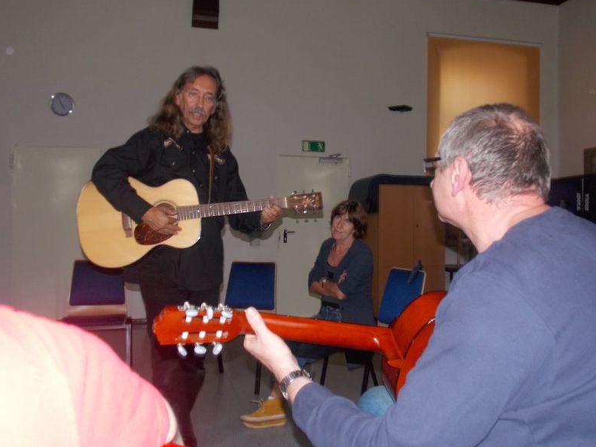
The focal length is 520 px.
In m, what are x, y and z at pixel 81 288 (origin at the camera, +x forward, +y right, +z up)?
(4.48, -1.85, -0.56)

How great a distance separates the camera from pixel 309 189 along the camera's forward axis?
288 inches

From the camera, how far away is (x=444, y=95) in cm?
779

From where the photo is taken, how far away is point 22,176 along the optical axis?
6.40 m

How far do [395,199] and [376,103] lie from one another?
1.64 m

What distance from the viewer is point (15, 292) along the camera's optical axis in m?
6.33

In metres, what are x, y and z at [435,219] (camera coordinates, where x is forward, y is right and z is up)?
(7.01, 1.85, 0.05)

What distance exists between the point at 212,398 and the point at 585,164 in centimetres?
637

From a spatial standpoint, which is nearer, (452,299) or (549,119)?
(452,299)

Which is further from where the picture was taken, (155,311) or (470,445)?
(155,311)

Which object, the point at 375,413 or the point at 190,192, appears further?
the point at 190,192

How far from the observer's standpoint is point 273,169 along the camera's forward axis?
7212mm

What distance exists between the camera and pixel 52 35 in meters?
6.48

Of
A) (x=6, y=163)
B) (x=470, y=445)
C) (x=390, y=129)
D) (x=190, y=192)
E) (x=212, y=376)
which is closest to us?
(x=470, y=445)

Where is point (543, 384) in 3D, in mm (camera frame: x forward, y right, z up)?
(899, 423, -278)

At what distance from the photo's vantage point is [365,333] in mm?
1823

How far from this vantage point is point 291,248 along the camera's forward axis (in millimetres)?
7239

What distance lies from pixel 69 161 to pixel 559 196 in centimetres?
550

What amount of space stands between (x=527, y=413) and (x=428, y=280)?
244 inches

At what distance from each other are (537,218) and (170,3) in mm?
6769

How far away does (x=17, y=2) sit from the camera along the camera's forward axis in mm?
6384

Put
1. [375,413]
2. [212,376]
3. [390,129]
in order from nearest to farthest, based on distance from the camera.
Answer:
[375,413] < [212,376] < [390,129]

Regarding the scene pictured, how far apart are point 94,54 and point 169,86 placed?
0.98 m
